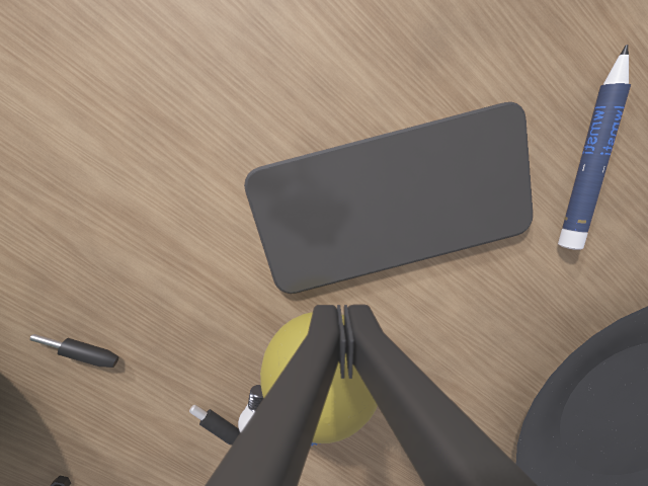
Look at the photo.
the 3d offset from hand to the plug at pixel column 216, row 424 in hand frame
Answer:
76 mm to the left / 107 mm down / 60 mm forward
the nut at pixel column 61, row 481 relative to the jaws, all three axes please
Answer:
184 mm to the left / 153 mm down / 60 mm forward
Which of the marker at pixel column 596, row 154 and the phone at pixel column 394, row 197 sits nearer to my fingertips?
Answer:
The phone
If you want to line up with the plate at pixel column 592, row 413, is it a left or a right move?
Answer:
Right
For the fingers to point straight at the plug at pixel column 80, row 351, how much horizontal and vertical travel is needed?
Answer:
149 mm to the left / 50 mm down
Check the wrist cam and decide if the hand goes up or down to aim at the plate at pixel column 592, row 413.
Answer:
Down
